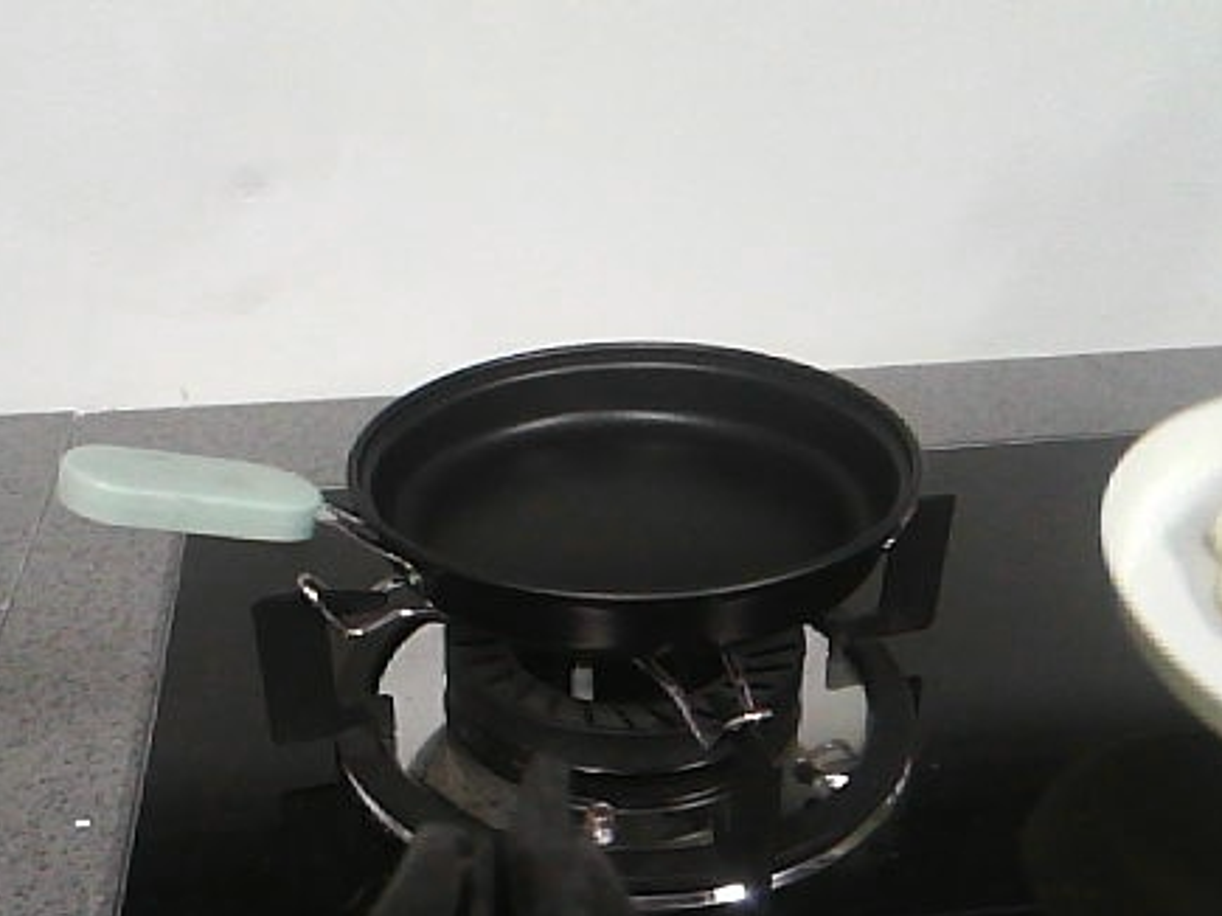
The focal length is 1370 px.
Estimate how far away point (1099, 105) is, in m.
0.627
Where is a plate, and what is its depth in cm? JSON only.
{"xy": [1170, 490], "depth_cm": 38.4}
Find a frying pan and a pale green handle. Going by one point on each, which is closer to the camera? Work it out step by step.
Frying pan: at (625, 498), depth: about 43.4 cm
Pale green handle: at (113, 484), depth: about 33.0 cm
Depths: 33.0 < 43.4
Closer to the camera: pale green handle
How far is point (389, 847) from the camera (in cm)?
38.9
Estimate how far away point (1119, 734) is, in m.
0.428
